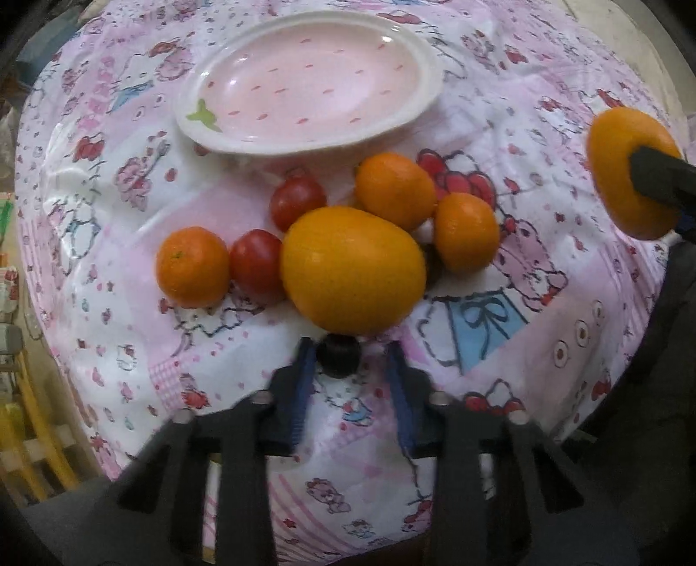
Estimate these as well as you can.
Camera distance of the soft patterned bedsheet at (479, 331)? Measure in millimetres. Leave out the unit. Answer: 131
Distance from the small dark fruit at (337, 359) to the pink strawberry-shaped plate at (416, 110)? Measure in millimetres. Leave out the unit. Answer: 141
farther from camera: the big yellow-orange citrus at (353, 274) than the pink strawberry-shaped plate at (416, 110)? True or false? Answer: False
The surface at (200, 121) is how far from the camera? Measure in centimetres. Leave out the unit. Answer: 14.0
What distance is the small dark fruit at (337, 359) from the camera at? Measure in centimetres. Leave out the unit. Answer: 11.8
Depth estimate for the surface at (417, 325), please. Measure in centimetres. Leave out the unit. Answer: 13.5
